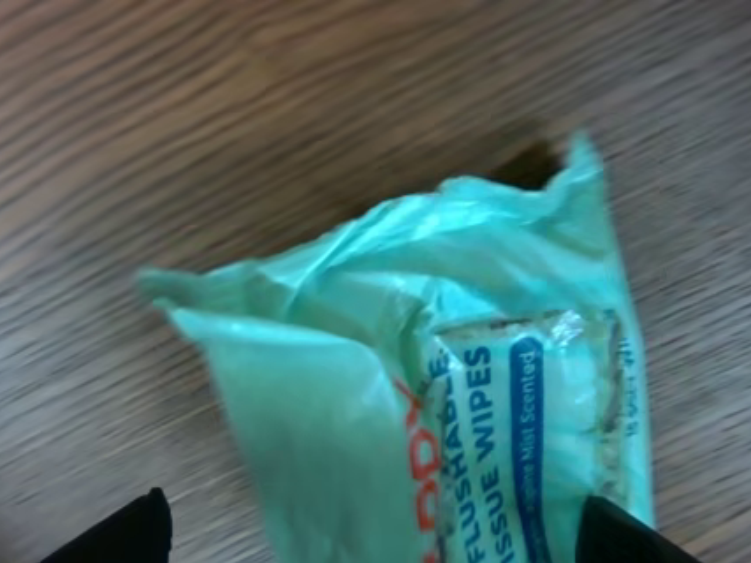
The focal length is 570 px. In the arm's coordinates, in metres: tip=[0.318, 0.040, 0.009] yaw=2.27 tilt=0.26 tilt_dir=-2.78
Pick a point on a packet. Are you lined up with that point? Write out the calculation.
Packet: at (422, 345)
Where the gripper would land: (371, 522)
Offset right in the image ≈ 0.009 m
Offset up in the image ≈ 0.029 m
Image right, in the arm's axes = (cos(yaw), sin(yaw)) = (cos(2.27), sin(2.27)) = (-0.644, 0.765)
Image up, in the arm's axes = (-sin(yaw), cos(yaw)) = (-0.765, -0.644)
Move = offset right * image right + offset up * image up = 0.009 * (-0.644, 0.765) + 0.029 * (-0.765, -0.644) = (-0.028, -0.012) m
Target = tip + move = (0.318, 0.040) + (-0.028, -0.012) = (0.290, 0.028) m
Distance to move = sqrt((-0.028)^2 + (-0.012)^2) = 0.030 m
Lined up (within 0.02 m)? 0.030 >= 0.02, so no
